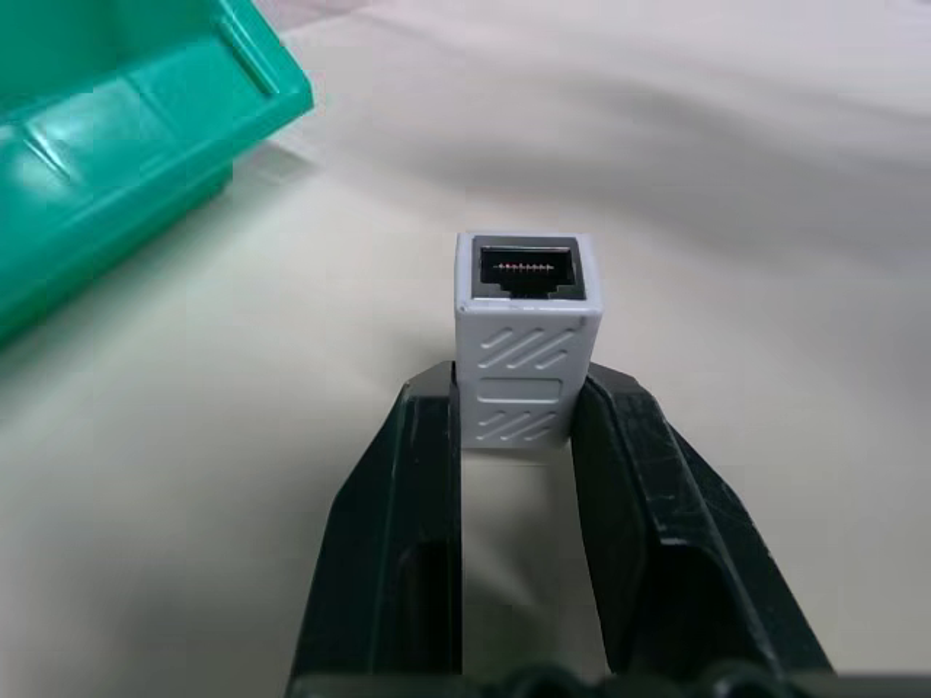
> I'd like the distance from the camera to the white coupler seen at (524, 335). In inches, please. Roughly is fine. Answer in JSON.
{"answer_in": 3}
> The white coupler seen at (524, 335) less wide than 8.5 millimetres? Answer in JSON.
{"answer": false}
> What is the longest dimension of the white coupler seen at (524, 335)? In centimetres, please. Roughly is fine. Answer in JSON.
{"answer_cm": 4}
